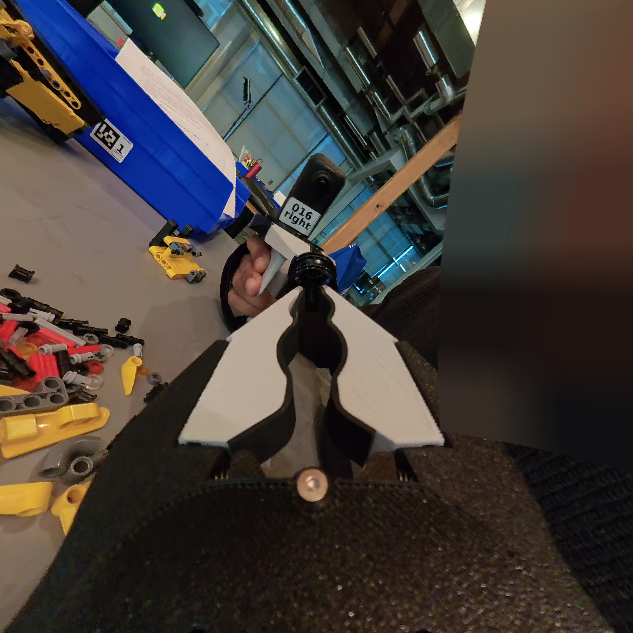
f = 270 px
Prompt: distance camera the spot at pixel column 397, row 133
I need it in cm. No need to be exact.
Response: The depth is 355 cm.

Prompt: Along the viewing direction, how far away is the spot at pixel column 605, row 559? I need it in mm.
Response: About 150 mm.

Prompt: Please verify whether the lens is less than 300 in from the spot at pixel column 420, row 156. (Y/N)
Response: Y

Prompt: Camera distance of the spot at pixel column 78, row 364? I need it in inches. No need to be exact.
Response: Approximately 5 in.

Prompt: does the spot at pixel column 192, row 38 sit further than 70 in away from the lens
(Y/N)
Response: Y

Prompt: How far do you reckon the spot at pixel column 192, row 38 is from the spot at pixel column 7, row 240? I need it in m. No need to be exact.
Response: roughly 6.00 m

